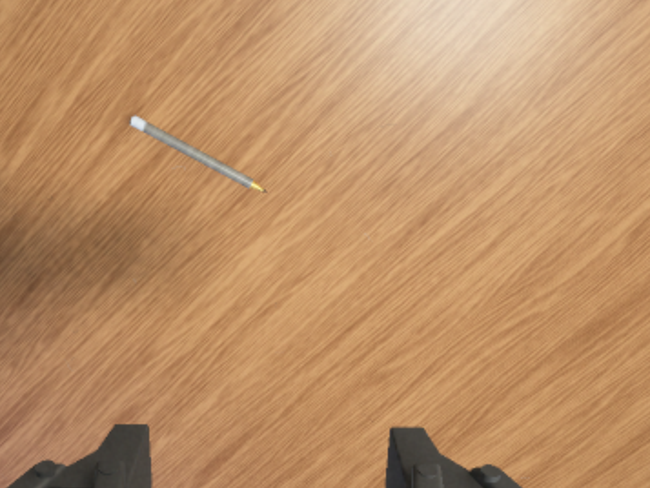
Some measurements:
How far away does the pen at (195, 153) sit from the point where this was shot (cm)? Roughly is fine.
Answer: 42 centimetres
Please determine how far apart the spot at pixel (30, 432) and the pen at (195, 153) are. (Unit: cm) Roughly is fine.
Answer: 27 centimetres
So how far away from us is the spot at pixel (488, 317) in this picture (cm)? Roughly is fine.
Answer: 49 centimetres
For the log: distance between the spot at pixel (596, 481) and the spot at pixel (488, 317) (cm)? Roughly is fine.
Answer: 19 centimetres
